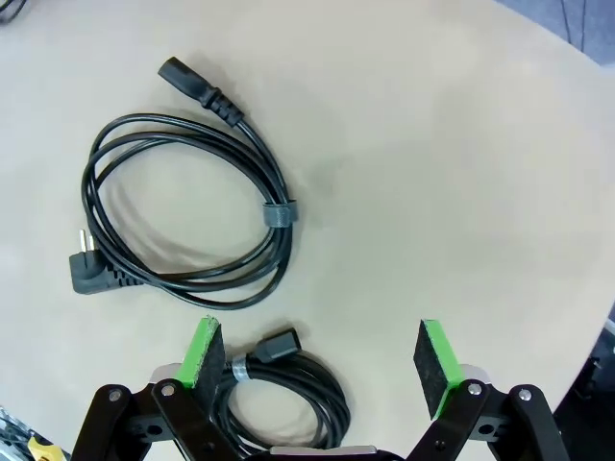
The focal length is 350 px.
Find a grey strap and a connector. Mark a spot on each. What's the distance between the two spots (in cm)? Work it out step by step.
Grey strap: at (281, 215), depth ≈ 21.2 cm
Connector: at (94, 274), depth ≈ 22.3 cm
Difference in the image plane ≈ 14.7 cm
Depth difference = 22.3 − 21.2 = 1.1 cm
Straight-line distance = √(difference in the image plane² + depth difference²) = √(14.7² + 1.1²) = 14.7 cm
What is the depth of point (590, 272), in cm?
22.7
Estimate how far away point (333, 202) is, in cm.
22.9
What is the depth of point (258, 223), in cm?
23.6
